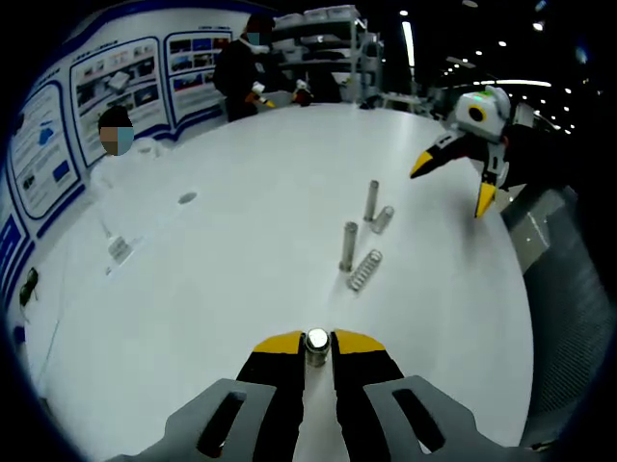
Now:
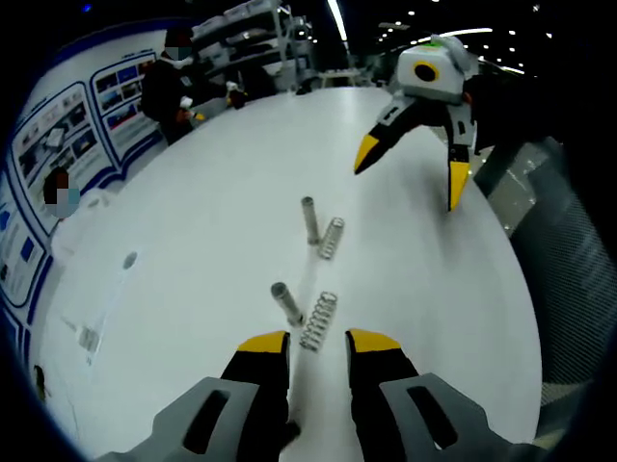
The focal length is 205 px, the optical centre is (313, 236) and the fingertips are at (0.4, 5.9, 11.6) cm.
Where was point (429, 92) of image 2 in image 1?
[476, 130]
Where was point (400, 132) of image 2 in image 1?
[449, 157]
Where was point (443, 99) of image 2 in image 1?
[486, 137]
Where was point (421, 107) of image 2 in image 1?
[468, 140]
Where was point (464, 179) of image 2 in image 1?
[490, 198]
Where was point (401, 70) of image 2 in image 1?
[459, 109]
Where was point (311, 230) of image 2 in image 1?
[368, 209]
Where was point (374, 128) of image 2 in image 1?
[431, 147]
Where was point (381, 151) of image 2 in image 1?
[432, 166]
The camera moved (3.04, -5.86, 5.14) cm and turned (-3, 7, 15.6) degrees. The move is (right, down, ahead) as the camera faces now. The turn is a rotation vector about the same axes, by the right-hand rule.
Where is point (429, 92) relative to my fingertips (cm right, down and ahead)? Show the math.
In image 1: (476, 130)
Lens distortion: too large to triangulate
Depth by eye ≈ 15.8 cm
Right of the camera ≈ 12.9 cm
Down from the camera ≈ -15.9 cm
Offset = (right, down, depth) − fingertips = (12.9, -15.9, 15.8) − (0.4, 5.9, 11.6) = (12.5, -21.8, 4.2) cm
Would closing now pinch that exact spot? no
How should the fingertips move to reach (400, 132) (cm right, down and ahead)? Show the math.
In image 1: (449, 157)
Lens distortion: too large to triangulate
Depth by eye ≈ 20.8 cm
Right of the camera ≈ 10.5 cm
Down from the camera ≈ -12.5 cm
Offset = (right, down, depth) − fingertips = (10.5, -12.5, 20.8) − (0.4, 5.9, 11.6) = (10.1, -18.4, 9.2) cm
Would closing now pinch that exact spot? no
